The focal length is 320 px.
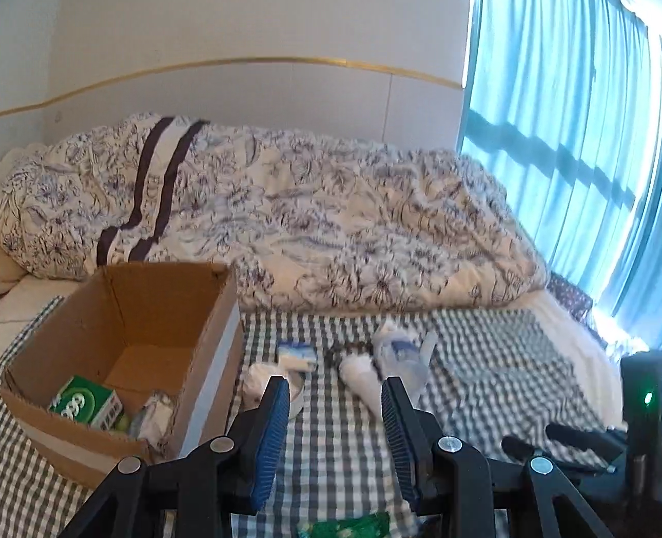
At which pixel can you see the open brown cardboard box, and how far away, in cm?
(131, 358), 42.1 cm

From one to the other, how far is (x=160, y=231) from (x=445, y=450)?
30.26 inches

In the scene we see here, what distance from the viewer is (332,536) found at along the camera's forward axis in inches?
8.57

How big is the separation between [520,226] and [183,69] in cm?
138.3

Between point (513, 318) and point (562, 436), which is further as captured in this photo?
point (513, 318)

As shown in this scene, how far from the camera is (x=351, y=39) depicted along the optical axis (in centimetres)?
105.0

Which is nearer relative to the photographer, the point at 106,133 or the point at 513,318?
the point at 513,318

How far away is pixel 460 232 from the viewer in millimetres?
655

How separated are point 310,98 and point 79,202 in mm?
925

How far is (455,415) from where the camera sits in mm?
373

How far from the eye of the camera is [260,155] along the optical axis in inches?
32.46

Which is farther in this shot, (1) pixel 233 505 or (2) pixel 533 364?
(2) pixel 533 364

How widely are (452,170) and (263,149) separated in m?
0.521

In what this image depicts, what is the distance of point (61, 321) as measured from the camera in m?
0.291

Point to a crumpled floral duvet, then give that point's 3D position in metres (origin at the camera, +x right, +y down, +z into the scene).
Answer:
(295, 230), at (-0.075, -0.083, 0.667)

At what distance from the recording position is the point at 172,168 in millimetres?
743

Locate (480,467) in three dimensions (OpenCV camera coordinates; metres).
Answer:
(0.038, 0.048, 0.061)

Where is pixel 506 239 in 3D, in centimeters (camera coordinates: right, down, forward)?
(38.7, -7.5, 62.5)

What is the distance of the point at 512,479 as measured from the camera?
5.8 centimetres

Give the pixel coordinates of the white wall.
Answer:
(242, 19)
